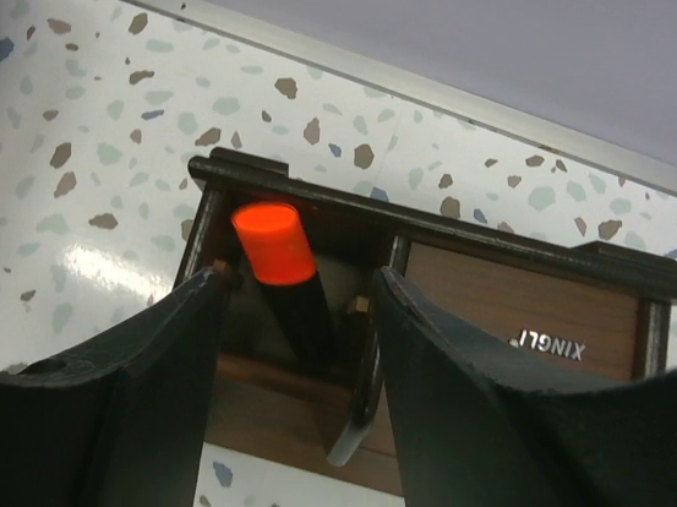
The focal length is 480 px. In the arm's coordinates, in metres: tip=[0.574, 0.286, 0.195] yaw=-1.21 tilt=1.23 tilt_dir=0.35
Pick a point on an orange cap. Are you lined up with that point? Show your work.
Orange cap: at (276, 245)
Spot straight below the gripper: (296, 309)
Gap right in the image ≈ -0.007 m
Gap up in the image ≈ 0.020 m
Image right, in the arm's axes = (cos(yaw), sin(yaw)) = (cos(-1.21), sin(-1.21)) = (0.353, -0.936)
Image up, in the arm's axes = (-sin(yaw), cos(yaw)) = (0.936, 0.353)
Move = gap right × image right + gap up × image up = -0.007 × (0.353, -0.936) + 0.020 × (0.936, 0.353) = (0.016, 0.014) m
Goal = tip + move = (0.574, 0.286) + (0.016, 0.014) = (0.590, 0.300) m
Distance to move = √(0.016² + 0.014²) = 0.021 m
Lined up (within 0.02 m)? 0.021 ≥ 0.02, so no
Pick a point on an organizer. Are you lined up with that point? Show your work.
Organizer: at (512, 319)
Spot straight below the gripper: (296, 309)
Gap right in the image ≈ 0.083 m
Gap up in the image ≈ -0.007 m
Image right, in the arm's axes = (cos(yaw), sin(yaw)) = (cos(-1.21), sin(-1.21)) = (0.353, -0.936)
Image up, in the arm's axes = (-sin(yaw), cos(yaw)) = (0.936, 0.353)
Move = gap right × image right + gap up × image up = 0.083 × (0.353, -0.936) + (-0.007) × (0.936, 0.353) = (0.023, -0.080) m
Goal = tip + move = (0.574, 0.286) + (0.023, -0.080) = (0.597, 0.206) m
Distance to move = √(0.023² + (-0.080)²) = 0.083 m
Lined up (within 0.02 m)? 0.083 ≥ 0.02, so no
